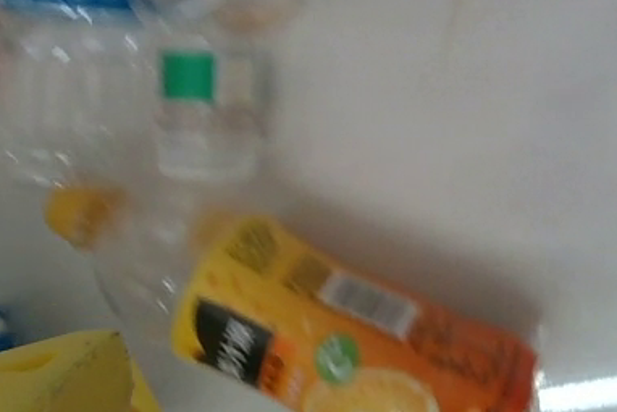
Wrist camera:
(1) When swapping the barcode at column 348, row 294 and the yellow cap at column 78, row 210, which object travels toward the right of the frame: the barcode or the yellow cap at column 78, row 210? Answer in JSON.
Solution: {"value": "the yellow cap"}
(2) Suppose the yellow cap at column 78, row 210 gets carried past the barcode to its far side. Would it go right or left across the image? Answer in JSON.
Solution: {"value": "right"}
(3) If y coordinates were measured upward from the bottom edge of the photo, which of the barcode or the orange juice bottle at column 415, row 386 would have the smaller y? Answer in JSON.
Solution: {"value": "the orange juice bottle"}
